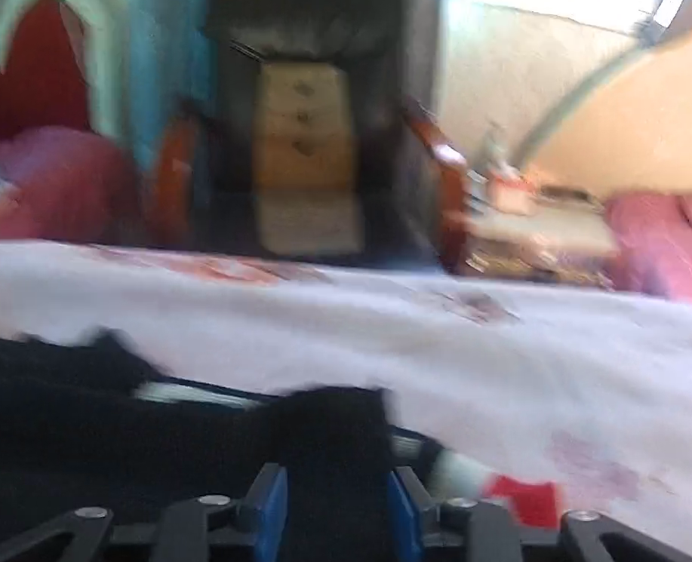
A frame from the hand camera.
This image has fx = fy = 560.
The direct distance between the navy fabric @ (336, 437) and the spot at pixel (213, 195) works out to 42in.
Relative to the camera, the spot at pixel (259, 118) sits at a depth of 46in.
The actual distance between the spot at pixel (691, 224) and the spot at pixel (144, 201) is close to 57in.
The estimated depth of the navy fabric @ (336, 437) from the camera is 8in.
